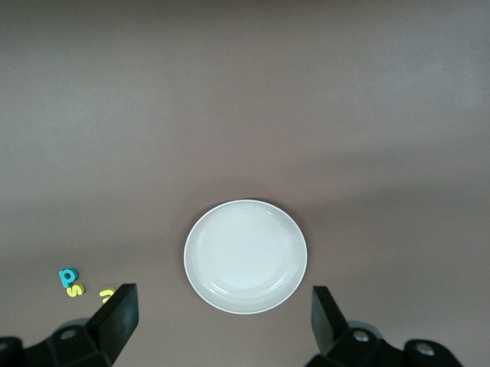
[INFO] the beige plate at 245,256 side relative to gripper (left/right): Right.
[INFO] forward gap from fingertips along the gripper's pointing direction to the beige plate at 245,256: 0.33m.
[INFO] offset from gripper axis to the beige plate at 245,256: Right 0.01m, then down 0.10m.
